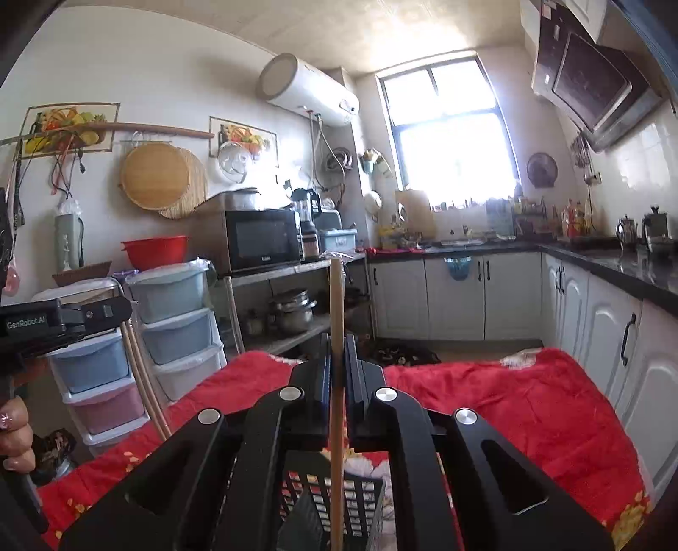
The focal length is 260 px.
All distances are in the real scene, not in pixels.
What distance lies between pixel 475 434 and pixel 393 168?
250.5 cm

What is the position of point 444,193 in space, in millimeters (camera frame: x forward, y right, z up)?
(2129, 975, 773)

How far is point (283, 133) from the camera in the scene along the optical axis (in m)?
1.75

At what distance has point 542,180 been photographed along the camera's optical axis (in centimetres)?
150.7

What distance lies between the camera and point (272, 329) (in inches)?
54.95

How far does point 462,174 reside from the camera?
2003mm

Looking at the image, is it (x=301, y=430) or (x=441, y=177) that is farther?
(x=441, y=177)

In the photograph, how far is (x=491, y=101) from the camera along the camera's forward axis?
167.1 cm

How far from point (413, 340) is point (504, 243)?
0.99m

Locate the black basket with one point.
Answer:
[305, 524]

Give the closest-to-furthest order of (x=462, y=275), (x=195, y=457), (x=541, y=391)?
(x=195, y=457)
(x=541, y=391)
(x=462, y=275)

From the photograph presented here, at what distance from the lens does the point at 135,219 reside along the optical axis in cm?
91.3

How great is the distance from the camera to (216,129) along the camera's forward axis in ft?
4.17

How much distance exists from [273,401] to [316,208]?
59.70 inches

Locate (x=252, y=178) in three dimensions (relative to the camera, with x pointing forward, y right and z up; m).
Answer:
(1.513, -0.539, 0.642)

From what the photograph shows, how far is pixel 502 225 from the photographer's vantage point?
5.844ft

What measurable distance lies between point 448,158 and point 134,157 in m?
2.38

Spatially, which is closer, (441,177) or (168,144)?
(168,144)
